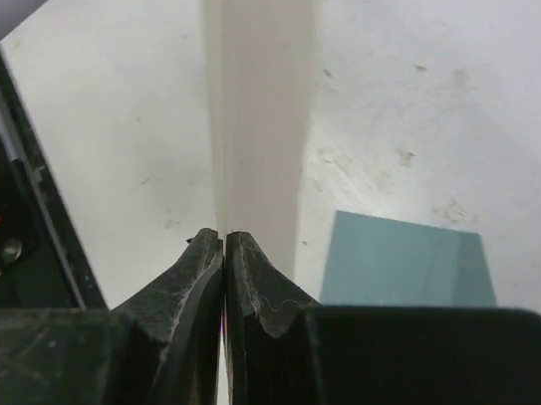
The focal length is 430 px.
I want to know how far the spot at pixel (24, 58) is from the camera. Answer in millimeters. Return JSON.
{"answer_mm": 604}

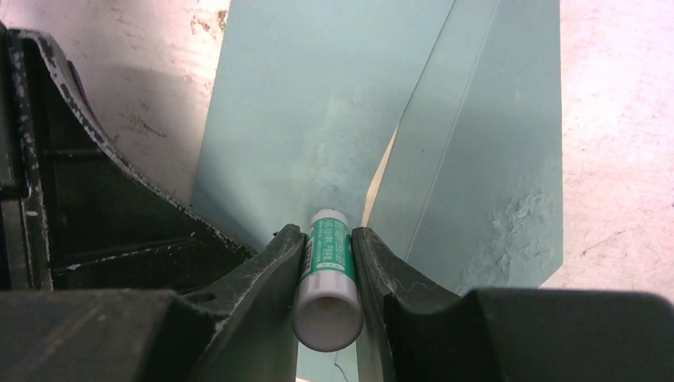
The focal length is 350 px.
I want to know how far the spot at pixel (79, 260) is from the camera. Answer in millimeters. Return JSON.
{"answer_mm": 120}

